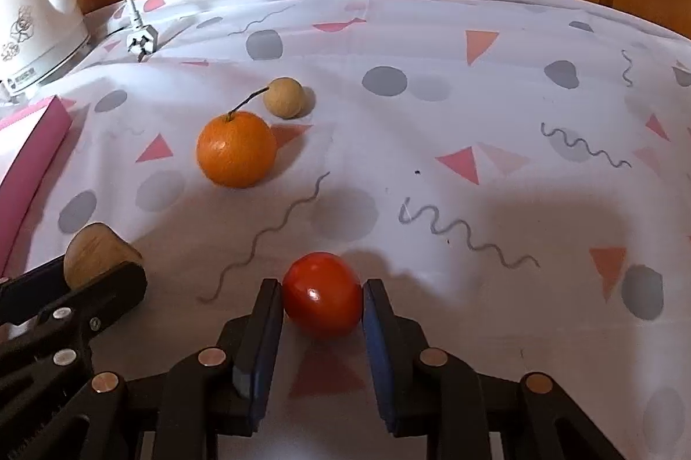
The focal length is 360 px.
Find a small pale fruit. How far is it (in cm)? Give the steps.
Location: (285, 98)
Endpoints: (268, 87), (303, 108)
Size in the image = √((303 − 268)² + (108 − 87)²) = 41 px
Real size ≈ 2.5 cm
Depth = focal length × real size / size in the image = 360 × 2.5 / 41 = 22.0 cm
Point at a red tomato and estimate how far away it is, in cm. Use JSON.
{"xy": [321, 297], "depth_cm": 11.1}
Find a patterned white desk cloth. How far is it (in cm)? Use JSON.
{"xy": [566, 184], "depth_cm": 15.9}
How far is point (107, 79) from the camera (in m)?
0.272
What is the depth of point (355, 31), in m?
0.240
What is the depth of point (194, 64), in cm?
25.8
